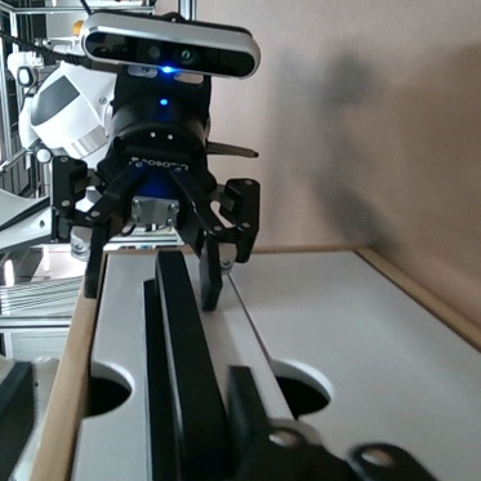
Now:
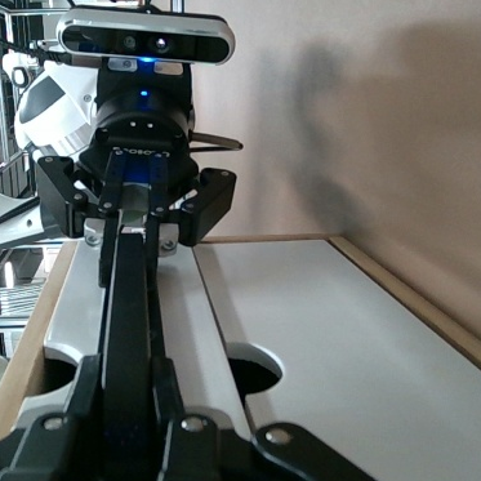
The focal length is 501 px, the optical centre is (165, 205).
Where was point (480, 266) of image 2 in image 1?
out of view
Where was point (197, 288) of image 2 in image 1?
[234, 304]
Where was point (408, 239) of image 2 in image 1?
[445, 255]
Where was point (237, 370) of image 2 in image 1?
[285, 390]
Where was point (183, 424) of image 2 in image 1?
on the gripper
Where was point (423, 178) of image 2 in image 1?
[464, 195]
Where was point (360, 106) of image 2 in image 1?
[393, 118]
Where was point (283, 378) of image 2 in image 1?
[331, 398]
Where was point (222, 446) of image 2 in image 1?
on the gripper
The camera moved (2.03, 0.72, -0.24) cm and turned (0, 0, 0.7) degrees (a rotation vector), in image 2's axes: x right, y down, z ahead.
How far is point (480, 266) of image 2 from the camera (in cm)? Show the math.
Match in image 1: out of view, so can't triangulate
Depth by eye ≈ 22.5 cm
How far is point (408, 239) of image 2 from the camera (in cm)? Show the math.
Match in image 1: (445, 255)
Lens distortion: small
With the camera's turn undone = (445, 255) rotated by (0, 0, -0.7) degrees = (446, 252)
Parallax in x = 446 - 408 = 38 px
Pixels from centre = 446 - 165 = 281 px
Depth = (focal length * move right - pixels from centre * move ahead) / parallax = (501 * 2.03 - 281 * (-0.24)) / 38 = (1017.03 - (-67.44)) / 38 = 1084.47 / 38 = 28.5 cm
